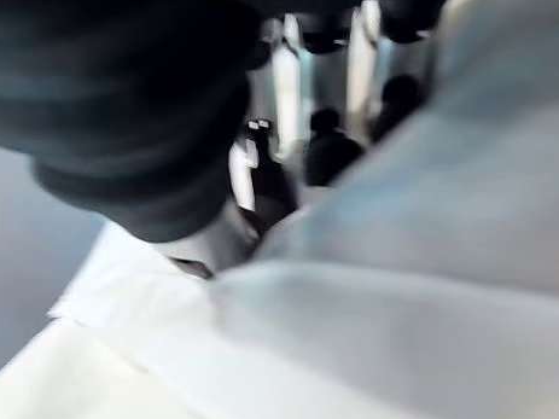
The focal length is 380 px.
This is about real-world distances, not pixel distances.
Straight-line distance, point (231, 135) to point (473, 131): 5 centimetres.
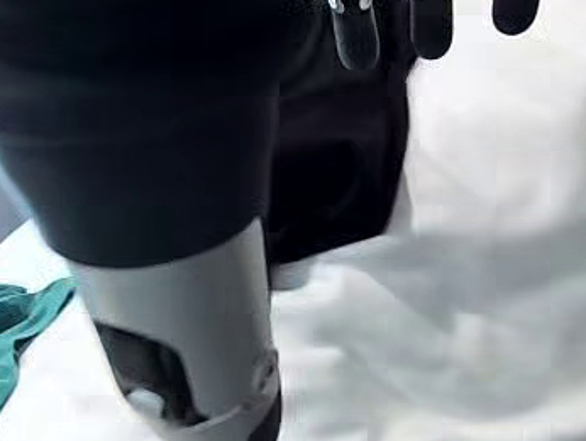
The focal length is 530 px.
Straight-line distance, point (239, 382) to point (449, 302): 18 centimetres.
